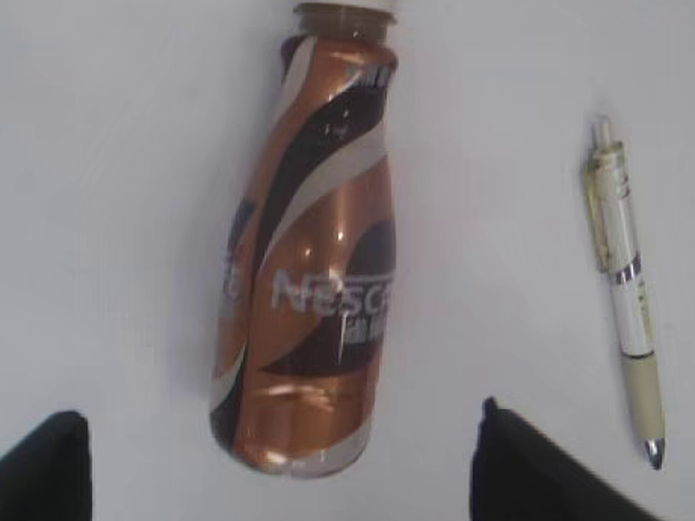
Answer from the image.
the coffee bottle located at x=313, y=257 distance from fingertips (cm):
11
